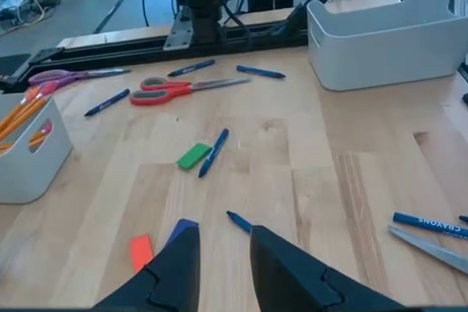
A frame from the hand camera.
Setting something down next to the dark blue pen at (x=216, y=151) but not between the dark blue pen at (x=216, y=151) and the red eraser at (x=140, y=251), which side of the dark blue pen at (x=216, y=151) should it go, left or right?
Right.
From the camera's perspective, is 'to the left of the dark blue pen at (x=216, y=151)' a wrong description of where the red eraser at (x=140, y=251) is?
No.
